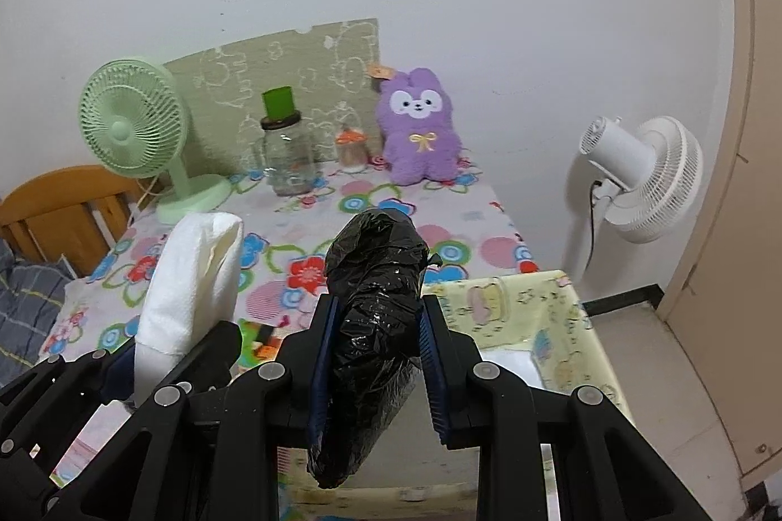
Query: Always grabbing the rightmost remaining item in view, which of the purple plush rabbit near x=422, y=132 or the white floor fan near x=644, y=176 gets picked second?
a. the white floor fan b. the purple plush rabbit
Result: b.
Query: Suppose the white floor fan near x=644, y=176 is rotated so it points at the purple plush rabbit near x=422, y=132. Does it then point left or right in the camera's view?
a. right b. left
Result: b.
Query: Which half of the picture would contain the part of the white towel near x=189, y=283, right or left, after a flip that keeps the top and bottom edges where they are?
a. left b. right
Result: b.
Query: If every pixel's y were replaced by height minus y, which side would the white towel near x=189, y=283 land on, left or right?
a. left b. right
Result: a.
